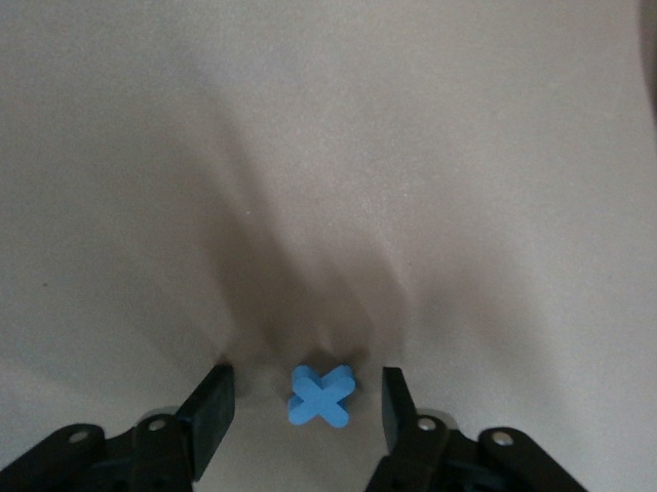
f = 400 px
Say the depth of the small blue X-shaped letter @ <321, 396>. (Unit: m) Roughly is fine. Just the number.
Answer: 0.15
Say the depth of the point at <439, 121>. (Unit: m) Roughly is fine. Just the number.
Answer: 0.13
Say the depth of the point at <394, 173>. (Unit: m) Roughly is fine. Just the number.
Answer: 0.14
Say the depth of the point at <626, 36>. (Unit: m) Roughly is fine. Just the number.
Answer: 0.13
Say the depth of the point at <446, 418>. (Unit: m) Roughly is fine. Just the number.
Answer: 0.17
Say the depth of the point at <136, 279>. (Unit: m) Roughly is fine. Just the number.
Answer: 0.13
